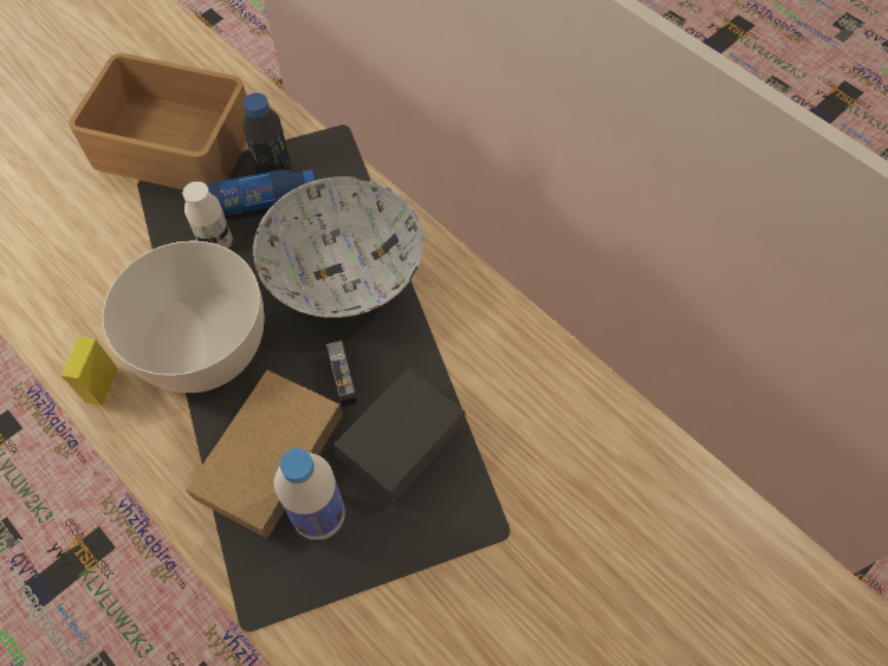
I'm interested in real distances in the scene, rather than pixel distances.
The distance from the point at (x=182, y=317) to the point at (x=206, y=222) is 119 mm.
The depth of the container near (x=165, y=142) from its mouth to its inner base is 71 mm.
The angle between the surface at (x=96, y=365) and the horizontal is 90°.
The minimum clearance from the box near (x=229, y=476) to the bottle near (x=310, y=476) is 6 mm.
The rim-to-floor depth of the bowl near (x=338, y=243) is 57 mm.
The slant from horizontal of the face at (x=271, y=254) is 50°.
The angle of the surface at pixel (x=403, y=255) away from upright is 44°.
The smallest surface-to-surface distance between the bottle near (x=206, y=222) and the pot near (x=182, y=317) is 39 mm.
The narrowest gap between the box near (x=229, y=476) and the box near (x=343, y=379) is 9 mm.
